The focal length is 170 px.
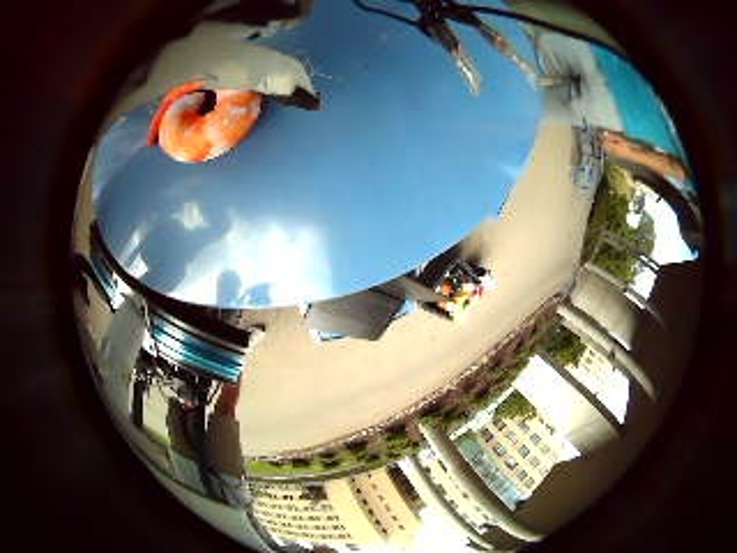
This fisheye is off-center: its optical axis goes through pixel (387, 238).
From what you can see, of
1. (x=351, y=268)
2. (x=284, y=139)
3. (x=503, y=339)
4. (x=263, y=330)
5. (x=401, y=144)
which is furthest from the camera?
(x=503, y=339)

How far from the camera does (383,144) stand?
172mm

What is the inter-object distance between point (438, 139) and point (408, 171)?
6.4 cm

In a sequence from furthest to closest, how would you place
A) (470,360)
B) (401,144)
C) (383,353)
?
(470,360)
(383,353)
(401,144)

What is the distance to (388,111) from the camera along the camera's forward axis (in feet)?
0.52

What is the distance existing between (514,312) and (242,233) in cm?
402.0

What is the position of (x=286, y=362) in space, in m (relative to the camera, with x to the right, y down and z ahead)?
(-0.815, 0.910, 1.161)

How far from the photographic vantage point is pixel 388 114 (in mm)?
158

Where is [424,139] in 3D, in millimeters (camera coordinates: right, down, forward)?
(50, -141, 187)

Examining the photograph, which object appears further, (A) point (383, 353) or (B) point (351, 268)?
(A) point (383, 353)

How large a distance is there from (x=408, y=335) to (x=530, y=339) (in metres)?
4.88

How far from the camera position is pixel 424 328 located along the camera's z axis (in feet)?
5.46

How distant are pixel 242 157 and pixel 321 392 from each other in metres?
2.24

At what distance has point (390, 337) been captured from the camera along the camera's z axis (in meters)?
1.50

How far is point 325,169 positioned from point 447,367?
338.1cm

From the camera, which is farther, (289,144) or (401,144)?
(401,144)

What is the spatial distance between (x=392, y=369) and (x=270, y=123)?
7.494 ft

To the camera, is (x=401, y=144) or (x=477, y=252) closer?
(x=401, y=144)

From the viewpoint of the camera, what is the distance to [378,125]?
6.34 inches

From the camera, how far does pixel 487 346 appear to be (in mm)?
3043

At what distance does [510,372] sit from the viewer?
3499 mm

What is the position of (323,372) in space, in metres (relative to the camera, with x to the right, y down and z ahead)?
(-0.576, 1.117, 1.375)

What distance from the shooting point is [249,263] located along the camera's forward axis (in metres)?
0.17
